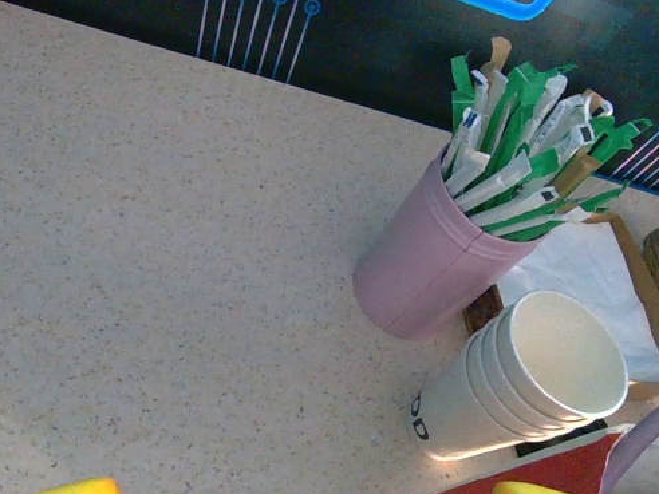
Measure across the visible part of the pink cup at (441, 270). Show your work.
Real span ≈ 9.4 cm
Edges: (387, 225), (475, 298)
Apparent span = √((475 - 387)² + (298 - 225)²) = 114 px
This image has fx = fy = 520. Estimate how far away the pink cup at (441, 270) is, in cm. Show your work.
Depth = focal length × real span / apparent span = 520 × 9.4 / 114 = 42.9 cm
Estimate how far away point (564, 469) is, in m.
0.175
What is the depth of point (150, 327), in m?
0.420
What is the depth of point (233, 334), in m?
0.440
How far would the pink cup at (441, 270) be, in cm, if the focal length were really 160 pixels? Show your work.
Depth = focal length × real span / apparent span = 160 × 9.4 / 114 = 13.2 cm
